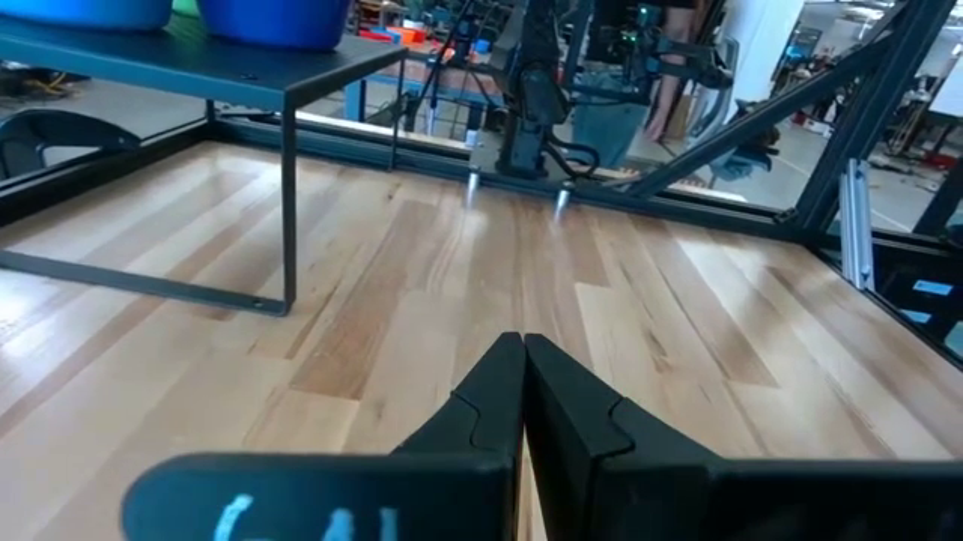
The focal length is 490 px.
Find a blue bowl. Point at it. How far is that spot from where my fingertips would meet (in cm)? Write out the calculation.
Where the fingertips would meet: at (530, 360), depth ≈ 11.0 cm
Blue bowl: at (295, 24), depth ≈ 34.0 cm
Ahead = object depth - fingertip depth = 34.0 - 11.0 = 23.0 cm
Right of the fingertips ≈ -14.3 cm
Down from the fingertips ≈ -19.5 cm
Distance = √(ahead² + right² + down²) = √(23.0² + (-14.3)² + (-19.5)²) = 33.4 cm
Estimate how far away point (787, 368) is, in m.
0.350
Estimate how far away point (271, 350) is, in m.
0.274
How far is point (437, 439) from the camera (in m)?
0.060
